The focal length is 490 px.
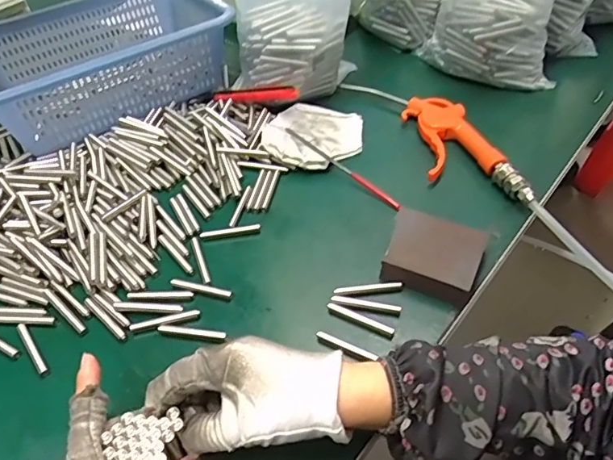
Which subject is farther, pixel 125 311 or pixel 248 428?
pixel 125 311

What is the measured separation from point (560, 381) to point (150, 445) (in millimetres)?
250

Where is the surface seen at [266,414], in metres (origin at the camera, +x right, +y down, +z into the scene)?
(-0.023, 0.106, 0.280)

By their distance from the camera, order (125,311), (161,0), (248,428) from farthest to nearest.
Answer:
(161,0)
(125,311)
(248,428)

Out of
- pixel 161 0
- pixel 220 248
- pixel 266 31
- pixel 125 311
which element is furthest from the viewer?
pixel 161 0

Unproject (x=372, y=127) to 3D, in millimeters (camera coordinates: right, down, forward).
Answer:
(79, -122, 587)

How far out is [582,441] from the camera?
11.48 inches

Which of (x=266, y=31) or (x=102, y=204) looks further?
(x=266, y=31)

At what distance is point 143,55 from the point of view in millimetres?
595

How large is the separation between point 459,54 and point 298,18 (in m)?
0.208

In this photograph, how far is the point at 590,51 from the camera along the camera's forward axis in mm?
678

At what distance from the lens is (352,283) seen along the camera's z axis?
43.3 centimetres

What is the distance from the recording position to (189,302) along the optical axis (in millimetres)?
426

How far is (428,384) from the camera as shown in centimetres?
28.2

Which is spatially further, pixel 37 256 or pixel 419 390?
pixel 37 256

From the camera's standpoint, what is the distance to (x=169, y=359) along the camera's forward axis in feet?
1.301

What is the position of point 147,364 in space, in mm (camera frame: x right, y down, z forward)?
(-130, 109, 395)

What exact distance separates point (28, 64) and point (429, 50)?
21.67 inches

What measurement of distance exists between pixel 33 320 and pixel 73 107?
0.307 m

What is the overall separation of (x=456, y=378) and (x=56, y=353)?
0.316 m

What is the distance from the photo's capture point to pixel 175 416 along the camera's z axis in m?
0.305

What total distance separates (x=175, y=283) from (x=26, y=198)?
185 millimetres

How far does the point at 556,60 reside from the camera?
0.660 metres
